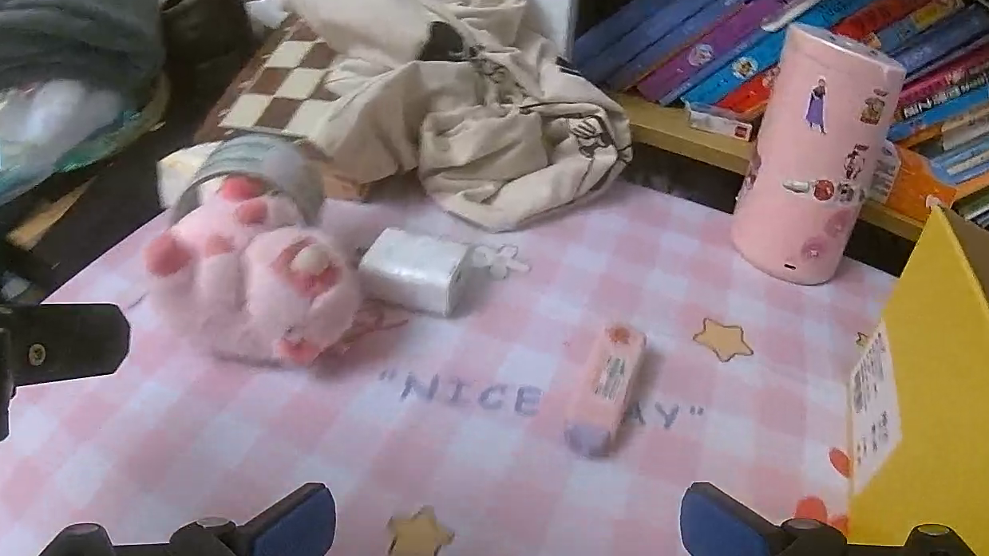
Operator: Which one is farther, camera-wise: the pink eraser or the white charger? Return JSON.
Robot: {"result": "white charger"}
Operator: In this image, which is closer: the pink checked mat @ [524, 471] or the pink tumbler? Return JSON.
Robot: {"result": "pink checked mat"}
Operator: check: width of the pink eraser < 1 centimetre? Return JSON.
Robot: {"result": false}
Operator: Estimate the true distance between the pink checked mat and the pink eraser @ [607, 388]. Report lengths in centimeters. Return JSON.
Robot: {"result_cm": 5.3}
